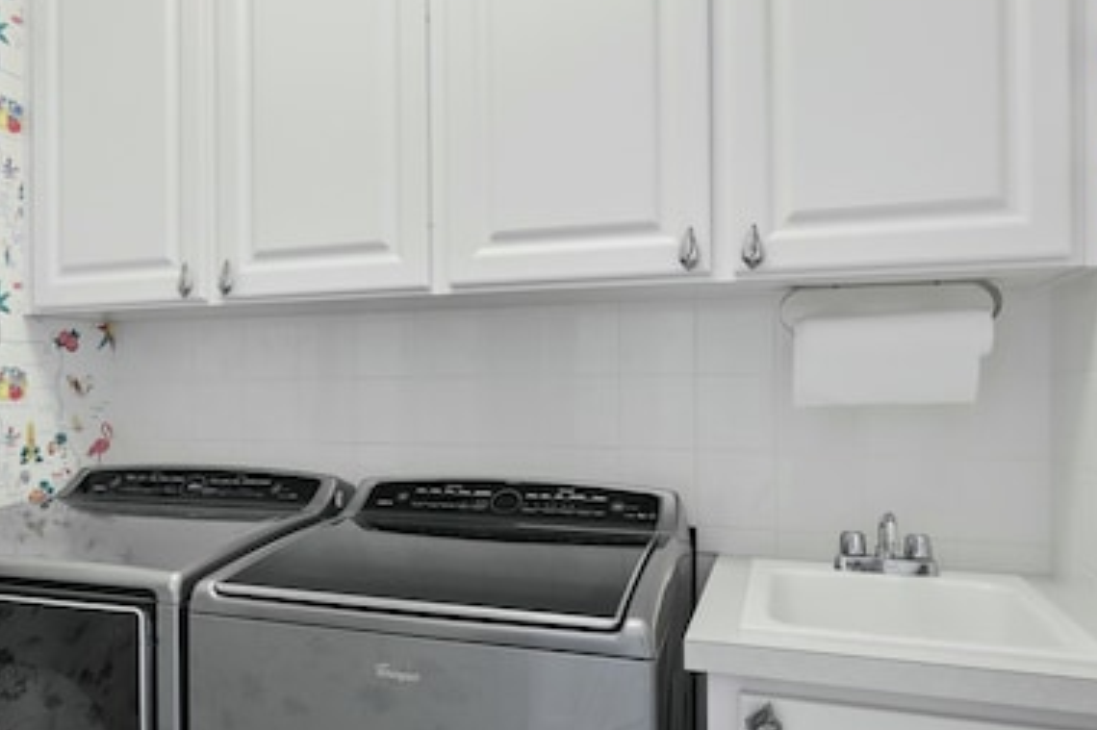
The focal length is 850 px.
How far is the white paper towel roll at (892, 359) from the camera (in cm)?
140.0
